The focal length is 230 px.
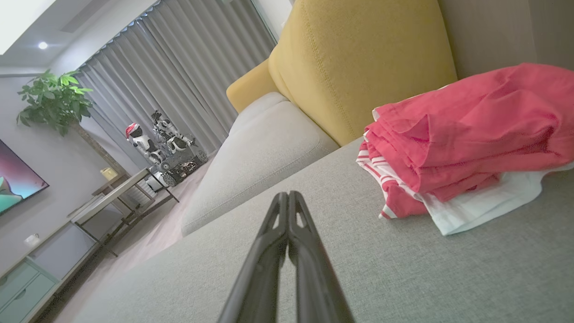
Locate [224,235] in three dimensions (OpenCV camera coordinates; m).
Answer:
(-0.109, 0.128, 0.390)

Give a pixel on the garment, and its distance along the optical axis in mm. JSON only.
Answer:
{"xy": [472, 138], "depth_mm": 166}

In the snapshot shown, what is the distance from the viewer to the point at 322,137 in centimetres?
69.9

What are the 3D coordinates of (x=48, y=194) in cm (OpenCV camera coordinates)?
(-250.5, 34.2, 228.4)

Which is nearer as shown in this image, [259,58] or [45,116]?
[45,116]

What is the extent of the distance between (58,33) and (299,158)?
395.0 centimetres

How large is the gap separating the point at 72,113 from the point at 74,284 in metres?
2.023

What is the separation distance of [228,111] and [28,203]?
260.5 centimetres

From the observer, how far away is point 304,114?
3.462 ft

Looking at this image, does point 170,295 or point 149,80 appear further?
point 149,80

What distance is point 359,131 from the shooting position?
586 mm

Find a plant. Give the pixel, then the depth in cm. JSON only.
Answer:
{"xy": [53, 100], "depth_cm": 259.2}

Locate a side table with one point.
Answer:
[123,194]

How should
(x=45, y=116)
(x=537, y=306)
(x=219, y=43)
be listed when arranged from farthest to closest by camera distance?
(x=219, y=43)
(x=45, y=116)
(x=537, y=306)

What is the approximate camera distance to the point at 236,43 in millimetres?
3481

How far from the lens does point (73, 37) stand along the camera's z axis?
307.4 cm

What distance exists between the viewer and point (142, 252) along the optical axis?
5.616 ft

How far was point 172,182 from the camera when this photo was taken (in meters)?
3.248

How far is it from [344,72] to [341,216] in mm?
374

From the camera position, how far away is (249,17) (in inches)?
133.59
